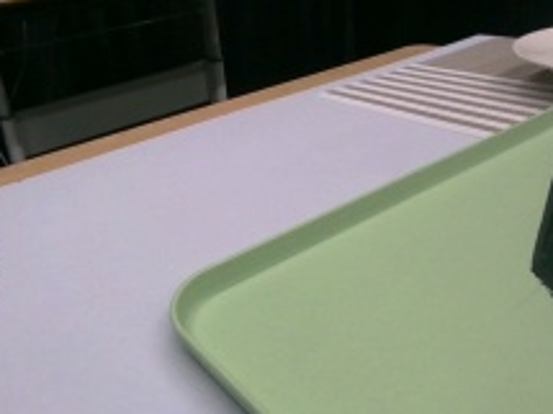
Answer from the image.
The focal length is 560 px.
How far away from the viewer does the surface at (335, 106) sit?

~21.2 inches

Is it the surface at (289, 109) or the surface at (435, 402) that's closer to the camera?

the surface at (435, 402)

Find the distance between the surface at (65, 250) and the camera.

~13.1 inches

I want to know how far the surface at (549, 122) is from the camera.

~17.3 inches

Can you tell how far the surface at (127, 14) is from the camera?

~76.8 inches

